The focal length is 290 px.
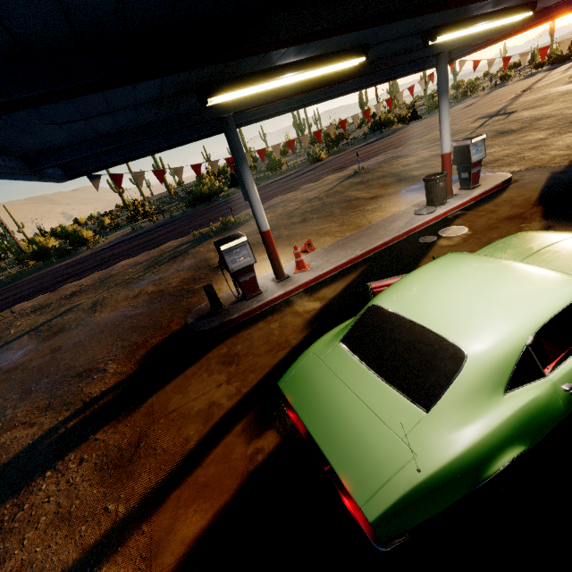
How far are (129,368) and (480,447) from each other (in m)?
6.57

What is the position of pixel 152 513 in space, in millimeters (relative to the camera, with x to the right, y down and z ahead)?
(-1603, 2729, 3432)

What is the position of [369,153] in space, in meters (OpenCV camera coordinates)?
(6.43, -10.21, 22.00)

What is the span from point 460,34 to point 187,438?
9.05 m

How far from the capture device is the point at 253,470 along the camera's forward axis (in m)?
3.46

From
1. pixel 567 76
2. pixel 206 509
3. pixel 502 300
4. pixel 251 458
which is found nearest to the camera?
pixel 502 300

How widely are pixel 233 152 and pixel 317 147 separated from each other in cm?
3505

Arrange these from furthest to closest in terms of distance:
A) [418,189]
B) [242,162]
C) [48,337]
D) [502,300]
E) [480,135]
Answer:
[418,189] > [48,337] > [480,135] > [242,162] > [502,300]

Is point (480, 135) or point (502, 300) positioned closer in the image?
point (502, 300)

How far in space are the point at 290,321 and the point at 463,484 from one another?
4233mm

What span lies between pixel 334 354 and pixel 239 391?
7.19 ft

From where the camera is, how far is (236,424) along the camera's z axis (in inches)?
163

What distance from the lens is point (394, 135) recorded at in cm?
2745

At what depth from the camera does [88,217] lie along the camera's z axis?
5675 centimetres

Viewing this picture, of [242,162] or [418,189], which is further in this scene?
[418,189]

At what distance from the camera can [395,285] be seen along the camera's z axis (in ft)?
11.2

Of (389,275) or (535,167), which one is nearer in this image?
(389,275)

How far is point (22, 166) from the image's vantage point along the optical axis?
14.9ft

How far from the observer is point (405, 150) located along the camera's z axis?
18906mm

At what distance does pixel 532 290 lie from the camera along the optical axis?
2.64 m

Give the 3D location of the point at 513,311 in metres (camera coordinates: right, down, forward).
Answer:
(1.98, 0.22, 2.48)

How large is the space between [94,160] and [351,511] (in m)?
8.61

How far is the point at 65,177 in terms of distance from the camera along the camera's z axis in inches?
260
